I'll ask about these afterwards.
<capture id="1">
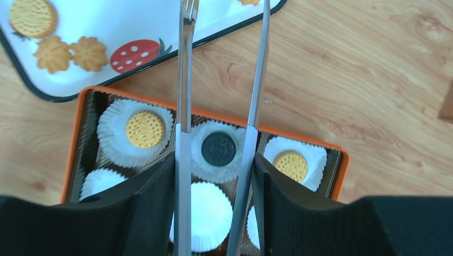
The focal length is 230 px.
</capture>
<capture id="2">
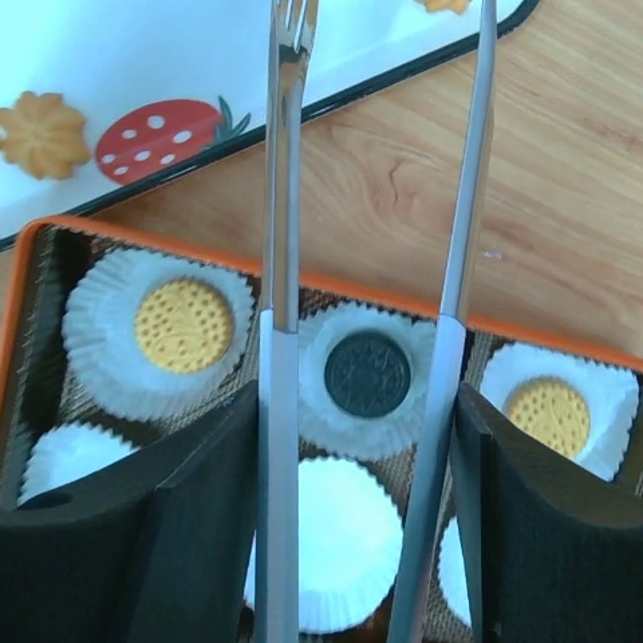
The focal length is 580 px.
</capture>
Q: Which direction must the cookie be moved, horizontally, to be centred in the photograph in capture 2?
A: Right.
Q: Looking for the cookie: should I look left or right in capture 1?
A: Left.
